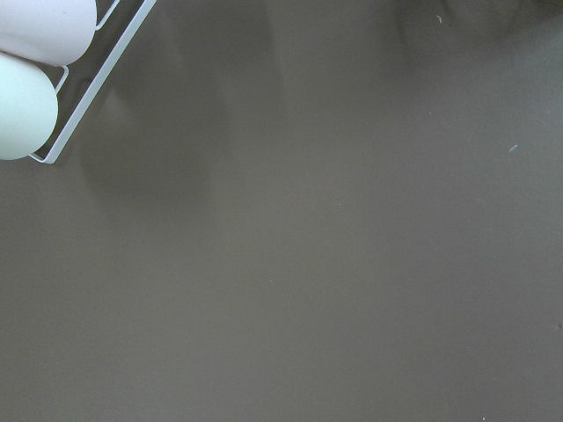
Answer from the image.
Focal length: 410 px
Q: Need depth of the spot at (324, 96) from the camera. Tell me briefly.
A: Close to 377 millimeters.
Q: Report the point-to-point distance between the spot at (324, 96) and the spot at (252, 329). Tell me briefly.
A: Around 226 millimeters.
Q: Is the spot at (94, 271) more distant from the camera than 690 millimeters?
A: nope
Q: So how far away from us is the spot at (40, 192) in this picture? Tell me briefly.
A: Roughly 385 millimeters from the viewpoint.
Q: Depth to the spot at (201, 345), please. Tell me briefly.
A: Estimated at 381 millimeters.
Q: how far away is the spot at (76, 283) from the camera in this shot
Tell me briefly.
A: Roughly 384 millimeters from the viewpoint.
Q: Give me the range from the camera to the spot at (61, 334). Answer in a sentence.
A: It's 384 millimeters away.
